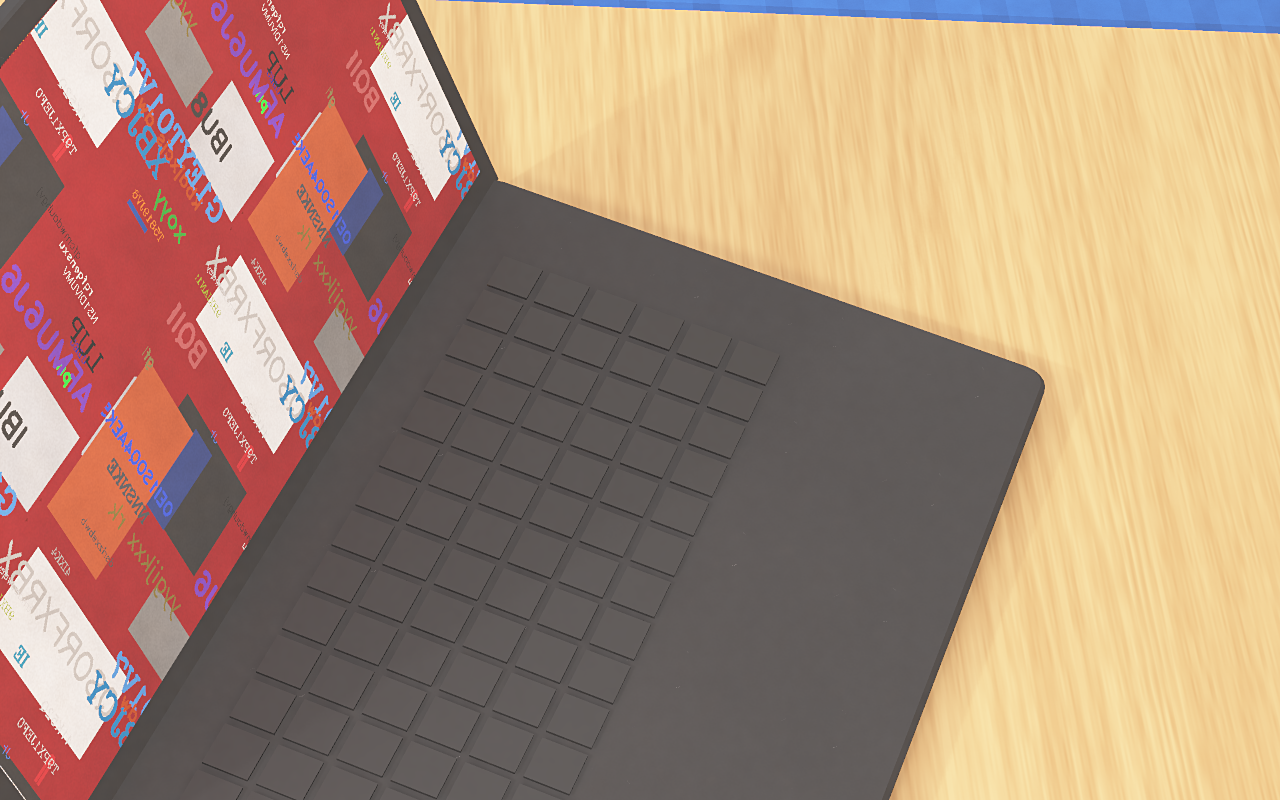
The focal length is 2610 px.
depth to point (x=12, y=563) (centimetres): 77.6
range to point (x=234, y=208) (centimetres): 86.5
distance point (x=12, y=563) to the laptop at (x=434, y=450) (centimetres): 18.5
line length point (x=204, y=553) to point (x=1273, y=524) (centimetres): 38.6
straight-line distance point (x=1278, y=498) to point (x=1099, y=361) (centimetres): 8.6
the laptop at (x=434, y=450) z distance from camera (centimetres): 91.9
